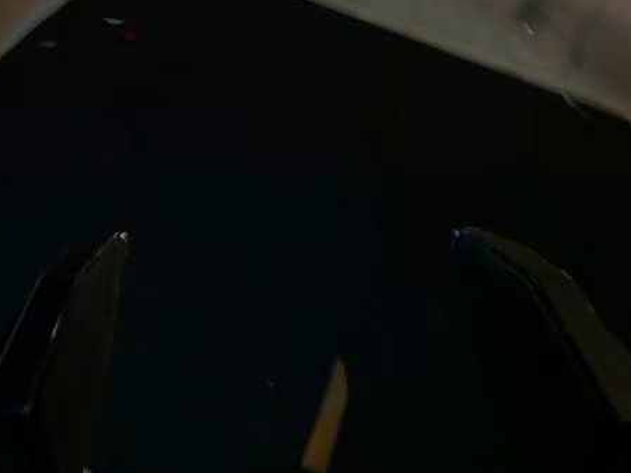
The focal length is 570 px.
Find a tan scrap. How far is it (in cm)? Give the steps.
Pixel: (326, 433)
Edges: (311, 472), (346, 372)
Size in pixels = √((346 - 311)² + (472 - 372)²) = 106 px
Real size ≈ 12.8 cm
Depth = focal length × real size / size in pixels = 570 × 12.8 / 106 = 68.8 cm
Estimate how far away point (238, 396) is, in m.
0.749
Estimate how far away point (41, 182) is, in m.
0.942
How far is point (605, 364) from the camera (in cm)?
7.1
